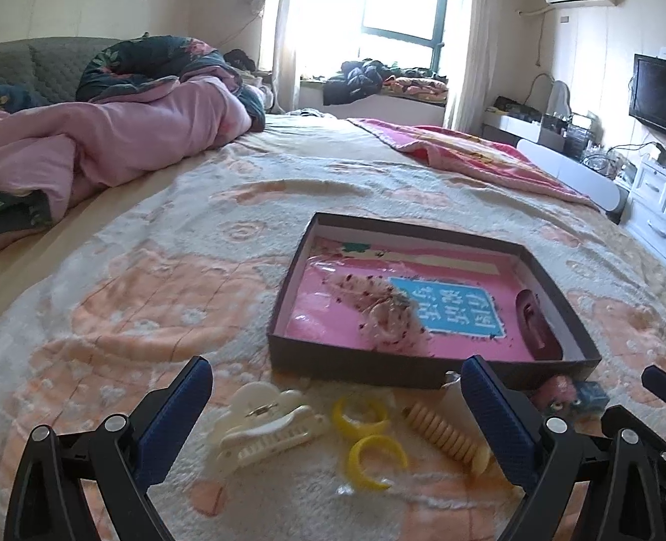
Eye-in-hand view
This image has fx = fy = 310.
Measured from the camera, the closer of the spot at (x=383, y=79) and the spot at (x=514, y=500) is the spot at (x=514, y=500).
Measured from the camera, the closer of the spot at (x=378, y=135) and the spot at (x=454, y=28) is the spot at (x=378, y=135).
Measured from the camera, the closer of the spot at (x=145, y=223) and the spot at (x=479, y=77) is the spot at (x=145, y=223).
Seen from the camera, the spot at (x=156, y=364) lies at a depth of 204 mm.
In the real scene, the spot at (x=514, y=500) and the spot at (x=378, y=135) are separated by 1209 mm, point to point.
